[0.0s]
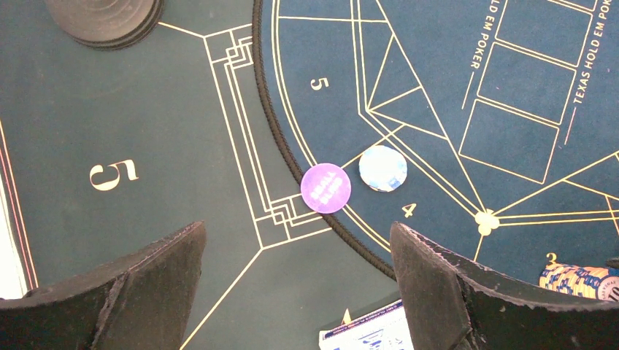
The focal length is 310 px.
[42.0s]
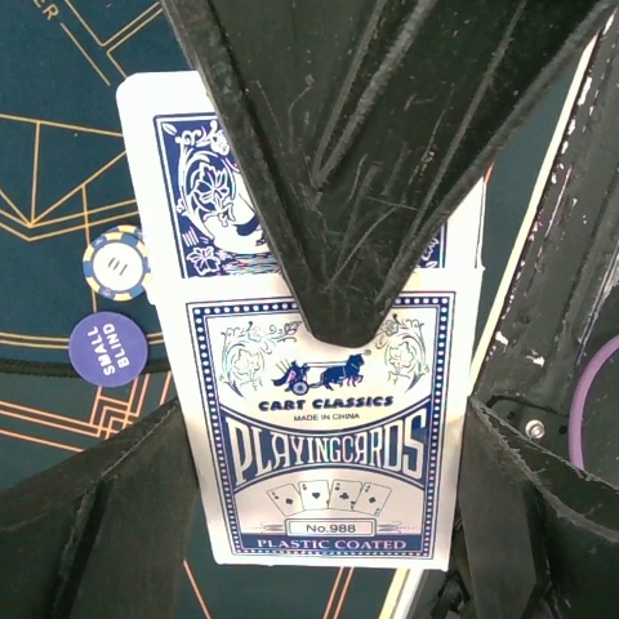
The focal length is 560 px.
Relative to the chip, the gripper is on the right.
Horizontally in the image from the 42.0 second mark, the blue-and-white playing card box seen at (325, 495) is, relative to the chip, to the right.
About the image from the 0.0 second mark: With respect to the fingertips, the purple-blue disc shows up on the right side of the frame.
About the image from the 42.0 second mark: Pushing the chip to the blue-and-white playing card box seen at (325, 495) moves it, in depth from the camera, closer
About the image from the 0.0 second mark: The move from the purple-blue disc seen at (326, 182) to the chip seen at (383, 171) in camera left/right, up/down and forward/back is 0.053m right, 0.011m up and 0.006m back.
